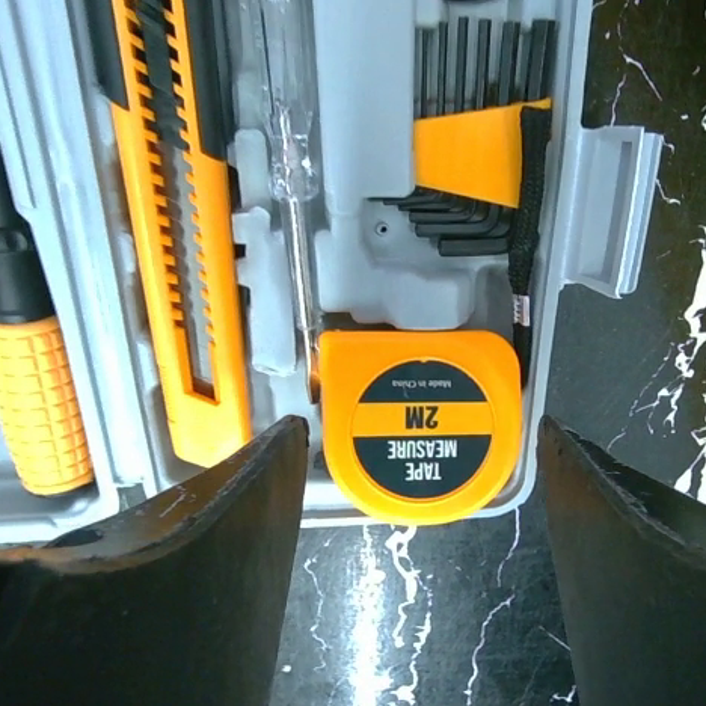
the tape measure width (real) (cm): 5.7
